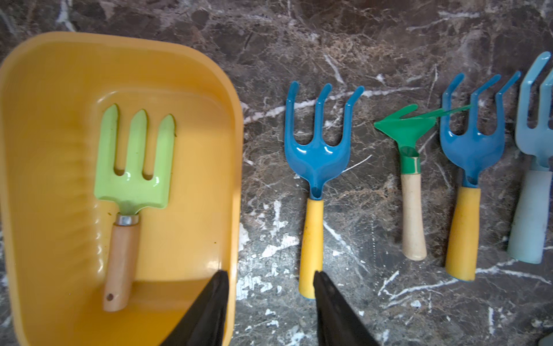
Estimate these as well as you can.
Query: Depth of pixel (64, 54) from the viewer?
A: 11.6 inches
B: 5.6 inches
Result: B
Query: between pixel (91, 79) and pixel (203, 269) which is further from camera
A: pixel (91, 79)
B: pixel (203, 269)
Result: B
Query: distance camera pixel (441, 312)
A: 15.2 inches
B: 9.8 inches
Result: B
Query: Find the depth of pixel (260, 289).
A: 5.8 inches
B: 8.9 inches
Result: B
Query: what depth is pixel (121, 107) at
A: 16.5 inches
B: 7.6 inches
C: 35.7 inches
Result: B
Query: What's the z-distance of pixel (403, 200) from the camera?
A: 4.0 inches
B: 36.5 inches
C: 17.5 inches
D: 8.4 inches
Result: D
